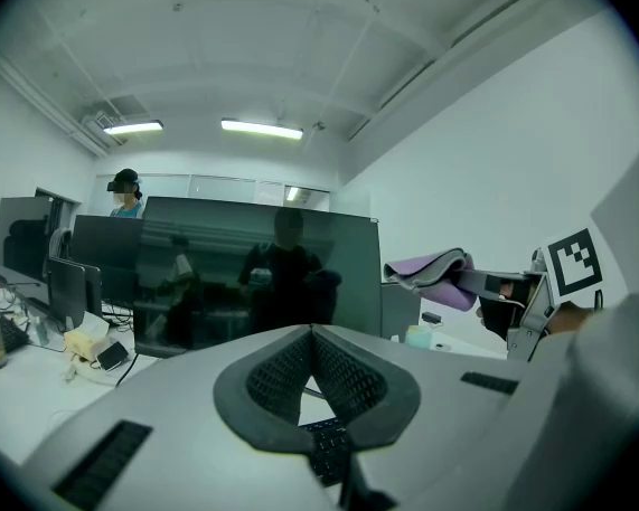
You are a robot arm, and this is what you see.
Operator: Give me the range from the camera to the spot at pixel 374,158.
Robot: ~2529 mm
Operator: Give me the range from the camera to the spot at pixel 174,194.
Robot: ~2386 mm
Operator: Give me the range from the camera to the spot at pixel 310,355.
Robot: ~103 mm
